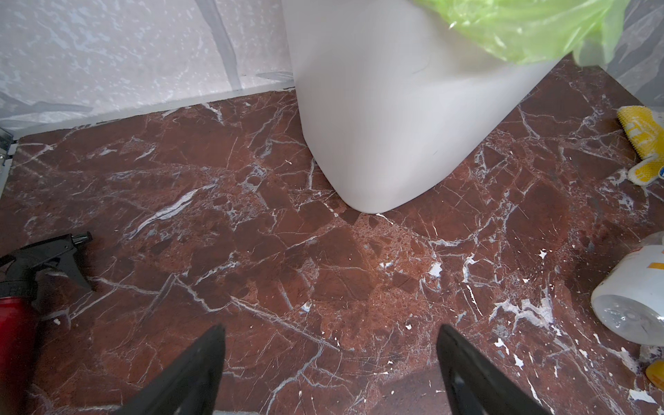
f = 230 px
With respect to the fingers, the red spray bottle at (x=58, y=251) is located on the left.
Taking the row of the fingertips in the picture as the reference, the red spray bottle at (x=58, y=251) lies above it.
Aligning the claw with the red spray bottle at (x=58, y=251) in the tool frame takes 0.318 m to the left and 0.079 m down.
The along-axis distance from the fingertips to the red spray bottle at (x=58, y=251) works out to 0.165 m.
